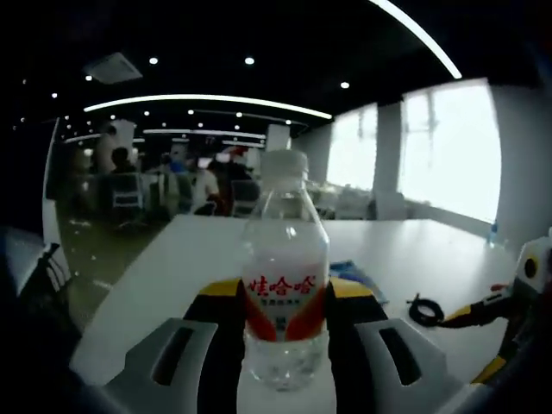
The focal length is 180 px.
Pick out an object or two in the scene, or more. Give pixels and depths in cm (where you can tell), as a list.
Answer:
- clear water bottle (285, 284)
- cable (425, 310)
- white table (216, 250): 58.6 cm

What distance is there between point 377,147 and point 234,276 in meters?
3.372

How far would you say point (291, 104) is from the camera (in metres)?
3.773

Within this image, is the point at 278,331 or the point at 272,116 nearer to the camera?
the point at 278,331

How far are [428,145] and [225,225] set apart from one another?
274.6 cm

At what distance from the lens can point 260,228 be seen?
0.098 meters

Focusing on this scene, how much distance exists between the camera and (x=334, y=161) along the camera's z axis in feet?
14.489

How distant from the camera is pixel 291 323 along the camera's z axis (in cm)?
8.2

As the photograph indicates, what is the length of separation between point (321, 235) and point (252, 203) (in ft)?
7.595

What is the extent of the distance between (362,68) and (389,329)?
10.874 ft

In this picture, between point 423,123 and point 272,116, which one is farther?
point 272,116

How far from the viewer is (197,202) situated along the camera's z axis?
2111 mm

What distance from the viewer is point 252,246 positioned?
0.304 feet

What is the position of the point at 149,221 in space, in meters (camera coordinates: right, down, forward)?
(-2.465, 0.355, 2.697)

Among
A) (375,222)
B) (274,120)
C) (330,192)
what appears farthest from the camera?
(274,120)

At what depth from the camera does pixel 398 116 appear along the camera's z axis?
2419mm

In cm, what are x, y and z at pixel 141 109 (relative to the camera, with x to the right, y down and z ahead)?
(-407.0, -262.1, 352.5)

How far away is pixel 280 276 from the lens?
84mm
